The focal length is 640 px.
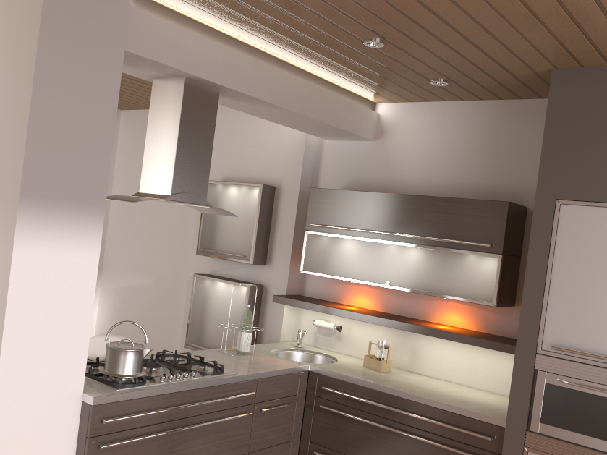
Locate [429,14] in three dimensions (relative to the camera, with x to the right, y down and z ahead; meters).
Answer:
(0.53, -0.89, 2.70)

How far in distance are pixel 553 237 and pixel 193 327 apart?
2901 millimetres

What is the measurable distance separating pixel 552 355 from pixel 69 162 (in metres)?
2.41

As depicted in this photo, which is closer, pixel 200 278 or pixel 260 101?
pixel 260 101

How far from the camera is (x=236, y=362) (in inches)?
152

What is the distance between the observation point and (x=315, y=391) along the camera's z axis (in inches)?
157

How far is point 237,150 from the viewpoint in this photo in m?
5.12

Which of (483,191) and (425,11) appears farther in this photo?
(483,191)

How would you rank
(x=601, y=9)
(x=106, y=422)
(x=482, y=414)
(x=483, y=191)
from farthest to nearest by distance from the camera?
(x=483, y=191), (x=482, y=414), (x=106, y=422), (x=601, y=9)

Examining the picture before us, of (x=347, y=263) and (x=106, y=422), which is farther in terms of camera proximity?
(x=347, y=263)

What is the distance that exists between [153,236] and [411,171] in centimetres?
264

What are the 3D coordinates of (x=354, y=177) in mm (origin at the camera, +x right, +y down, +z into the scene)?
(363, -358, 4617)

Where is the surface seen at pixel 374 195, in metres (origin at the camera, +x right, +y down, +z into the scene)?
(0.46, -0.20, 4.14)

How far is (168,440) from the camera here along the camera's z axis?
3.14 meters

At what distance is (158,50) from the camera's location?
2968 millimetres

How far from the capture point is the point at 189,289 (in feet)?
17.5

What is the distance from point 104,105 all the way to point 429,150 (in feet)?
7.44

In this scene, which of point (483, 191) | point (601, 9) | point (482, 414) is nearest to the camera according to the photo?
point (601, 9)

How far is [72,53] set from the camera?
103 inches

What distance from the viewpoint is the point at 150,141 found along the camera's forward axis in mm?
3329

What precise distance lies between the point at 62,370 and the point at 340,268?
2023 mm

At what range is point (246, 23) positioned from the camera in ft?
10.2

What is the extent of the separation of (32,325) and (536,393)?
236 cm
